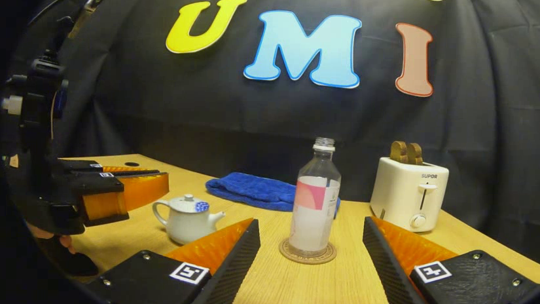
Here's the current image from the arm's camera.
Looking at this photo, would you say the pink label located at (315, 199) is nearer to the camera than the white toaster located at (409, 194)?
yes
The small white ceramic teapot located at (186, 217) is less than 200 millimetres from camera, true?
no
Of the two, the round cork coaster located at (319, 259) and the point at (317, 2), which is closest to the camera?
the round cork coaster located at (319, 259)
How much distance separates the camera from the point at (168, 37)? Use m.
0.65 metres
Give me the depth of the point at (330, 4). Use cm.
51 centimetres
